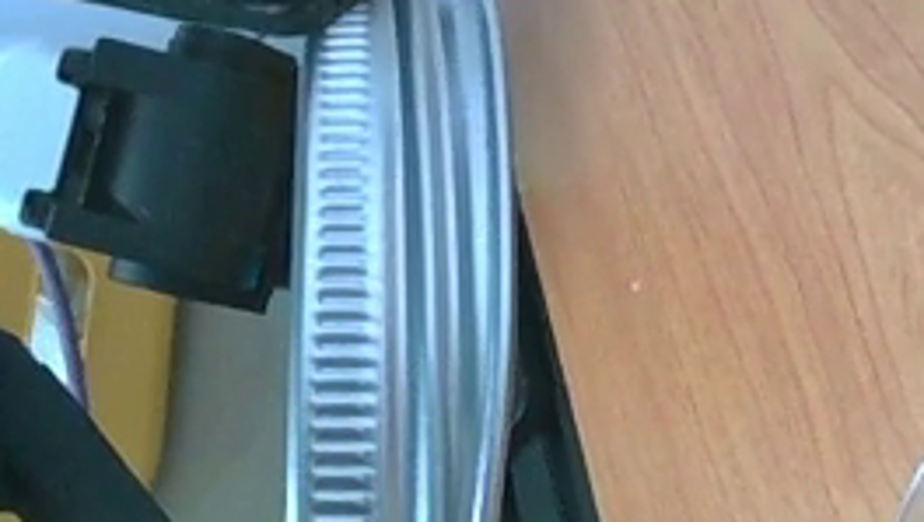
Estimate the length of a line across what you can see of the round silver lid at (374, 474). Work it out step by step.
True size: about 1.2 cm
Edges: (287, 472), (497, 479)
Size in pixels = sqrt((497 - 287)^2 + (479 - 472)^2) = 210 px
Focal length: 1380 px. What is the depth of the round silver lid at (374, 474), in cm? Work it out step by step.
Distance = focal length * true size / size in pixels = 1380 * 1.2 / 210 = 7.9 cm
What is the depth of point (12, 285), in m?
0.714
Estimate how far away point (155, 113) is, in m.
0.434
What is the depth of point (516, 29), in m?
0.511
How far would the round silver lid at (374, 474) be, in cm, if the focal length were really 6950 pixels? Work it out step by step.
Distance = focal length * true size / size in pixels = 6950 * 1.2 / 210 = 39.7 cm
